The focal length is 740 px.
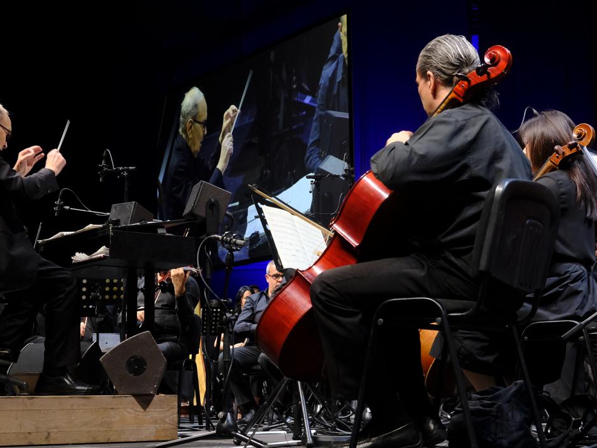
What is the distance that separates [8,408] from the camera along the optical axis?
10.3 feet

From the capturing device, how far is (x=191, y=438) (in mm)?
3136

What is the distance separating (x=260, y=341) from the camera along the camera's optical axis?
274 cm

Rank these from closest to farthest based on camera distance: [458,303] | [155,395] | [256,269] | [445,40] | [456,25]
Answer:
[458,303], [445,40], [155,395], [456,25], [256,269]

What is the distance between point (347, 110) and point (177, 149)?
11.2 feet

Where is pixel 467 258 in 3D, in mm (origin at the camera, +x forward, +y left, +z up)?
(2218, -504, -104)

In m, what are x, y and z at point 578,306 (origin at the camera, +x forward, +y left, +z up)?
(2.86, -1.06, -0.31)

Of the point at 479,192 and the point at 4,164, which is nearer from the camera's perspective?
the point at 479,192

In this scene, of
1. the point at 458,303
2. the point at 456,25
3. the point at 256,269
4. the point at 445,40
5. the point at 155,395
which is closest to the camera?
the point at 458,303

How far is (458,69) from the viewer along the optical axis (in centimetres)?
254

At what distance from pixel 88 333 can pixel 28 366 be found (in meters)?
1.73

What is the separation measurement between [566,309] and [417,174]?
1.05 metres

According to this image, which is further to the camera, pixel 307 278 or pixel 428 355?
pixel 428 355

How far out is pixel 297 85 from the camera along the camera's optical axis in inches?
343

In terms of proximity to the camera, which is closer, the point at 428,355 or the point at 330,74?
the point at 428,355

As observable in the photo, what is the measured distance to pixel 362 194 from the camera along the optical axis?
2.40 metres

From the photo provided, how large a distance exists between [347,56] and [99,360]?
4718 mm

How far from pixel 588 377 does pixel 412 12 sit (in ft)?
14.5

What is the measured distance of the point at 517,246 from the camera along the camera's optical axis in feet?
6.78

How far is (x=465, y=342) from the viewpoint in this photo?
9.07ft

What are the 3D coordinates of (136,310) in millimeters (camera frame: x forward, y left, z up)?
(4199, 934, -497)

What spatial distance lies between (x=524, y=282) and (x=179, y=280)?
14.5 ft

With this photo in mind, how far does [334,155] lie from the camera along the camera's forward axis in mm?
8082
